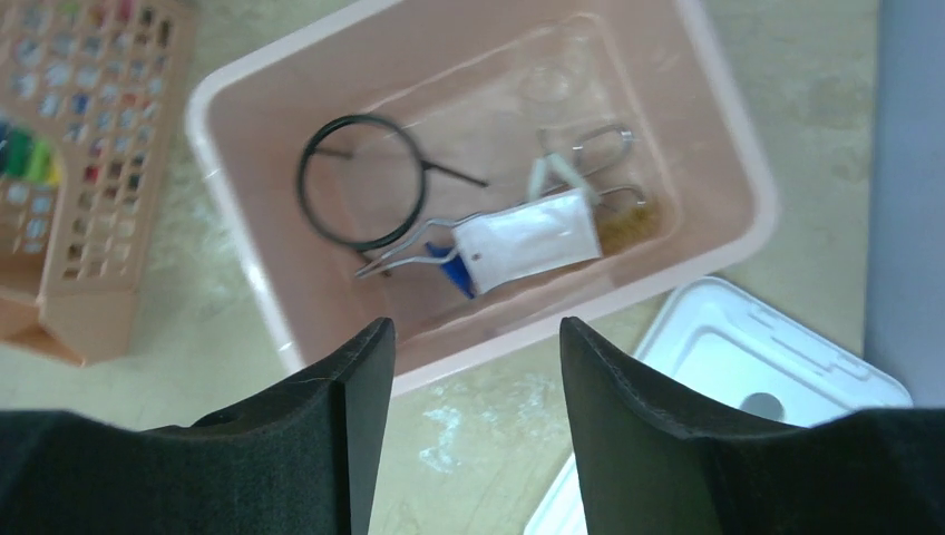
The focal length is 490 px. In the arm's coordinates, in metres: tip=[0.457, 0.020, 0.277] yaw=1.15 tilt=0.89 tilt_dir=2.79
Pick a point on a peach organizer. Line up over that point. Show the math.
Peach organizer: pixel (93, 55)
Spot straight below the gripper: (503, 289)
Error right in the image ≈ -0.290 m
Error up in the image ≈ 0.170 m
Image right, in the arm's axes = (cos(yaw), sin(yaw)) = (cos(1.15), sin(1.15)) = (0.408, 0.913)
Image up, in the arm's axes = (-sin(yaw), cos(yaw)) = (-0.913, 0.408)
Move = error right × image right + error up × image up = -0.290 × (0.408, 0.913) + 0.170 × (-0.913, 0.408) = (-0.274, -0.195) m
Target = tip + move = (0.457, 0.020) + (-0.274, -0.195) = (0.183, -0.175) m
Length of the move = √((-0.274)² + (-0.195)²) = 0.336 m
Lined up before moving (within 0.02 m)? 0.336 ≥ 0.02, so no
